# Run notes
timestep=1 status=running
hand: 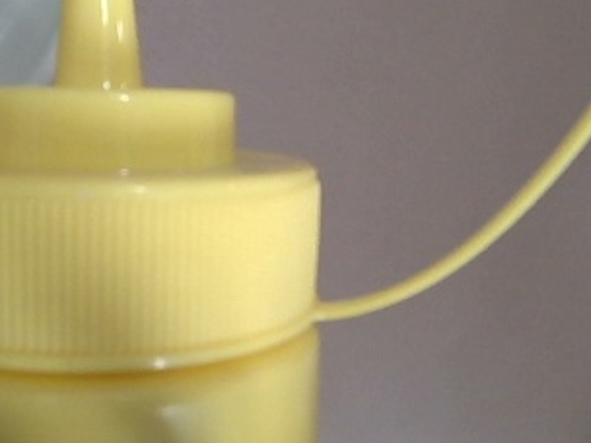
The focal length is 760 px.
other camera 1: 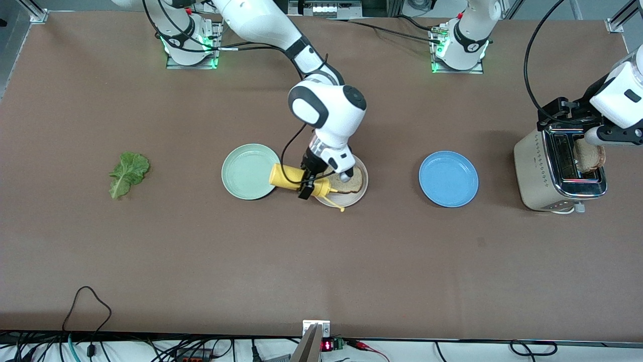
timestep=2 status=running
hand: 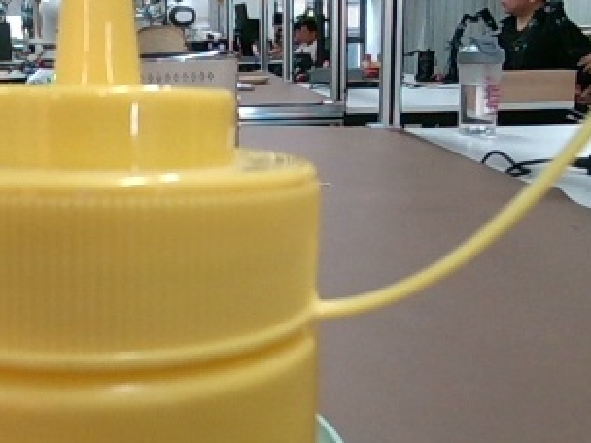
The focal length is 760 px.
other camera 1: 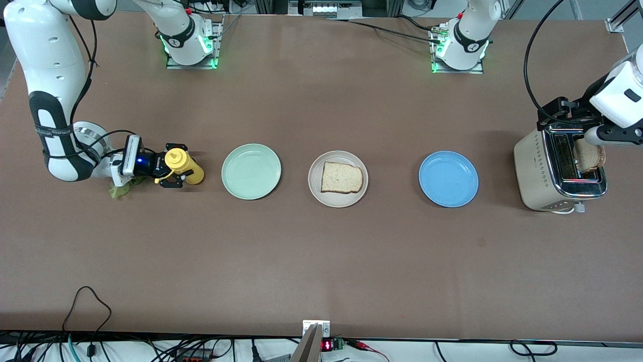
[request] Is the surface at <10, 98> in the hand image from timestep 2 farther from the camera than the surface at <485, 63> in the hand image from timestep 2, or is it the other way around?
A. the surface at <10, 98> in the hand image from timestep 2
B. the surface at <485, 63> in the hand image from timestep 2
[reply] B
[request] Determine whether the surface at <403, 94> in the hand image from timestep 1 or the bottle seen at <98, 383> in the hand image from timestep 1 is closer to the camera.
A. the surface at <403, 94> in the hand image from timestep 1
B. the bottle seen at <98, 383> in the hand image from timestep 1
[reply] B
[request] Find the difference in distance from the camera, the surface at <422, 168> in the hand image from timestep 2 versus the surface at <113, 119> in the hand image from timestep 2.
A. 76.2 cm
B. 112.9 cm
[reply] B
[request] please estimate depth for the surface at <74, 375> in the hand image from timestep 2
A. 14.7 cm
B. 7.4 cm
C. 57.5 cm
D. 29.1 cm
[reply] B
